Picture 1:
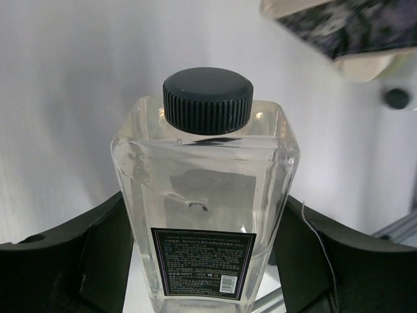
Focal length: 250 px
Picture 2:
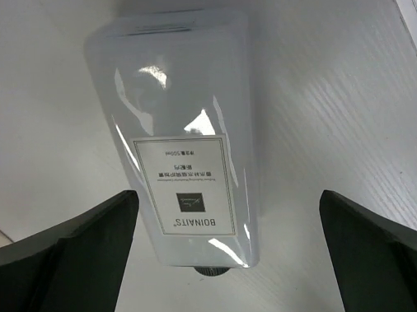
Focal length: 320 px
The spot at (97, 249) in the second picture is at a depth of 4.4 inches.
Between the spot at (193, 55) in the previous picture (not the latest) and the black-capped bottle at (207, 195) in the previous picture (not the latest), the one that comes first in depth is the black-capped bottle at (207, 195) in the previous picture (not the latest).
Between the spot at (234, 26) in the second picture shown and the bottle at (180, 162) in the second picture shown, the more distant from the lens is the bottle at (180, 162) in the second picture shown.
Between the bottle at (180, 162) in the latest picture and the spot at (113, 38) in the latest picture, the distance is 2.6 inches.
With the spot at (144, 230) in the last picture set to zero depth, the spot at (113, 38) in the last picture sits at -5.6 inches.
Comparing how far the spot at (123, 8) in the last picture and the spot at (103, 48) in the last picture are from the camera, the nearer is the spot at (103, 48) in the last picture.
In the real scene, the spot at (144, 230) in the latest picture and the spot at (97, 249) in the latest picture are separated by 6.8 inches, point to point.
